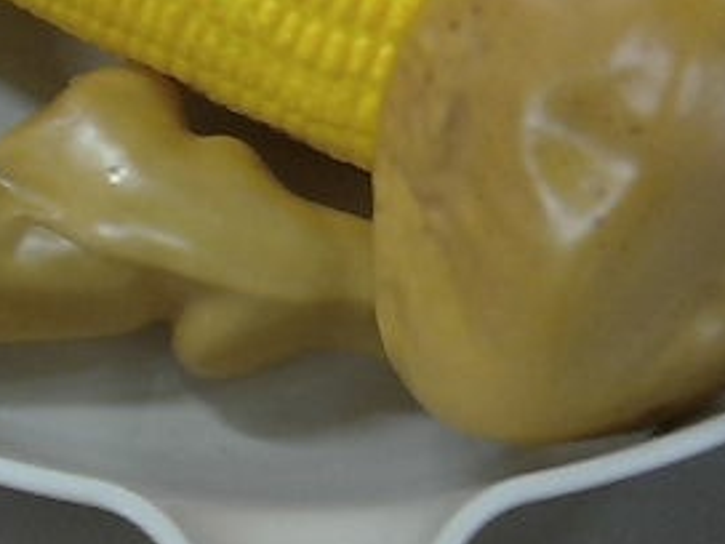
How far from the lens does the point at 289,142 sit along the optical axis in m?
0.21

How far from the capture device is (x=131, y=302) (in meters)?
0.18

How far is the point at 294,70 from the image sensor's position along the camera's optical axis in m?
0.19

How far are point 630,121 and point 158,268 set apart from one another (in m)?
0.07

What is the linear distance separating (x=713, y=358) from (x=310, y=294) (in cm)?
5.6

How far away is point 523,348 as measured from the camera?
15.9 cm

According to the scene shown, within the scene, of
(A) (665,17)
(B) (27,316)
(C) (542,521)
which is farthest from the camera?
(C) (542,521)

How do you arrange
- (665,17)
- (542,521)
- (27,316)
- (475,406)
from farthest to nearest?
(542,521), (27,316), (475,406), (665,17)

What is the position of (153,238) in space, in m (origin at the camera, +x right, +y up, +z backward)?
(-0.031, 0.005, -0.181)

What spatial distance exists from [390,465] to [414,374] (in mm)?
36

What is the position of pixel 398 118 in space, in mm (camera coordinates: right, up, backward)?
(5, 21, -168)

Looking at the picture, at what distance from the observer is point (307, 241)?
0.605ft

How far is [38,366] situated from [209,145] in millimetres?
49

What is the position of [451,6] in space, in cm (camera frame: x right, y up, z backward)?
(1.1, 3.4, -16.4)

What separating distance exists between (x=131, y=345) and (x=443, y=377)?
0.06 metres

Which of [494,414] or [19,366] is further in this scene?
[19,366]

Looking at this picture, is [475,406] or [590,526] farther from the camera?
[590,526]

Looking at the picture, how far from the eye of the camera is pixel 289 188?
20.9 centimetres

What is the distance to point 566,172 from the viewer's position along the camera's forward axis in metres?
0.15

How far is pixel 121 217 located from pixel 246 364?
3.0 centimetres

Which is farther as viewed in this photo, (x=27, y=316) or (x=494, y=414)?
(x=27, y=316)

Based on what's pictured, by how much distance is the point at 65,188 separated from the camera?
7.28 inches

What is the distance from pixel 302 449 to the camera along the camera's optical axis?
0.20m
